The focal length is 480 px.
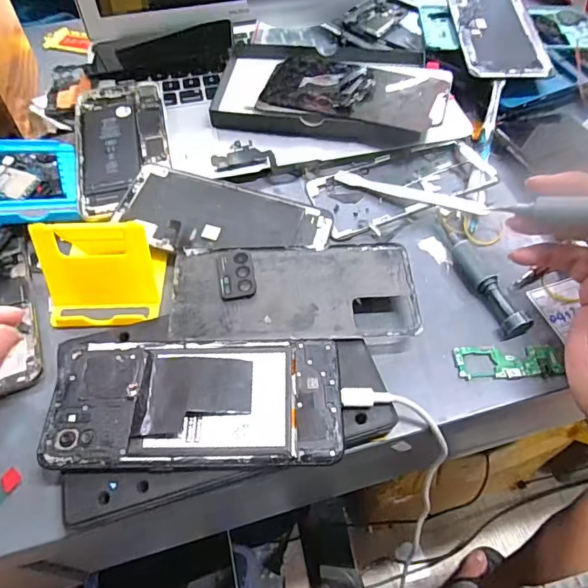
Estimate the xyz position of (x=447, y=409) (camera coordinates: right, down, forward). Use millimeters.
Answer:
(90, 68, 283)

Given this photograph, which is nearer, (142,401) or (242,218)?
(142,401)

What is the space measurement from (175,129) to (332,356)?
25.1 centimetres

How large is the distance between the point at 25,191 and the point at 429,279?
12.01 inches

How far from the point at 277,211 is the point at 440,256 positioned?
0.124 meters

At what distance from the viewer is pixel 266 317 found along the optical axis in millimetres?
302

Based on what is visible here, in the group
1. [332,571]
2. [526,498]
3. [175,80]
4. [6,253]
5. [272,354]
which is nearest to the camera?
[272,354]

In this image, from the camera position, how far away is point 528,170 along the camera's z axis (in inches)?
15.25

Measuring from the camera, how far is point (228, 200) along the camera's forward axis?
36.4 cm

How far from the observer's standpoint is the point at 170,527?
26.67 inches

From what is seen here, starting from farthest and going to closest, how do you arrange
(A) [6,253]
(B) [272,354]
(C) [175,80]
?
(C) [175,80] > (A) [6,253] > (B) [272,354]

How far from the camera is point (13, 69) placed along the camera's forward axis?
418mm

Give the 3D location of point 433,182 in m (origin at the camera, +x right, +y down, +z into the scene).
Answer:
(0.113, -0.090, 0.390)

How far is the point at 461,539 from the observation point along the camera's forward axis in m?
0.940

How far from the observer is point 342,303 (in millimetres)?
306

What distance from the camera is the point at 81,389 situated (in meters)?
0.270

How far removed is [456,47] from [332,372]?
0.352m

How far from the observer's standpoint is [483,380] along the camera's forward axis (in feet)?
0.961

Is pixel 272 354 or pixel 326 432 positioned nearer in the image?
pixel 326 432

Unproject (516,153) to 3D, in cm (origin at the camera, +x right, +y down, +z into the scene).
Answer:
(18.1, -11.4, 39.2)

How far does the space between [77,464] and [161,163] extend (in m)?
0.236

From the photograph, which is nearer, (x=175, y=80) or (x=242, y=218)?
(x=242, y=218)

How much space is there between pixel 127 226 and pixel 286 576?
1.939 ft
